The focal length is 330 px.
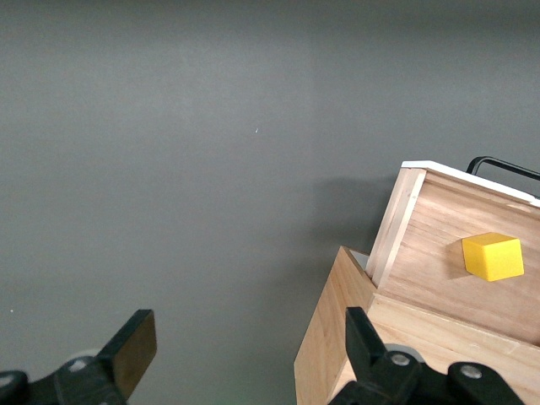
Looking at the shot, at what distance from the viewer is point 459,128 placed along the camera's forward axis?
555mm

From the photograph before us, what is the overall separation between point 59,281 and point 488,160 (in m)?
0.757

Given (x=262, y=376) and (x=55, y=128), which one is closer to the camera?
(x=55, y=128)

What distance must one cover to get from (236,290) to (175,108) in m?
0.346

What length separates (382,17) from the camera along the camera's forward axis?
0.524 m

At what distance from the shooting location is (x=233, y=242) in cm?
60.0

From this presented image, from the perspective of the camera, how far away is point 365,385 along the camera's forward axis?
8.7 cm

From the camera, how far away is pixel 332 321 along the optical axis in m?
0.502

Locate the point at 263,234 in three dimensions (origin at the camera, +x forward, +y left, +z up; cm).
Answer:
(59.6, 1.6, -5.1)

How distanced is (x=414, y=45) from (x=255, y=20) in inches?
10.40

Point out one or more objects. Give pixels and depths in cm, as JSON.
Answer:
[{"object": "block", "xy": [491, 256], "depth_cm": 42.5}, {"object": "drawer wall", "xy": [396, 224], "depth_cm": 42.2}]

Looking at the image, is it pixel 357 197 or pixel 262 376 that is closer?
pixel 357 197

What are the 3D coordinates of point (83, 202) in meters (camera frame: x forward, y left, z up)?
(0.590, 0.345, 0.006)

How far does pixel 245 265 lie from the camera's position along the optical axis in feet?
1.996

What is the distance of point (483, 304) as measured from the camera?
481mm

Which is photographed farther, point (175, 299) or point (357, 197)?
point (175, 299)

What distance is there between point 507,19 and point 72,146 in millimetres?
757

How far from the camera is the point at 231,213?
590mm
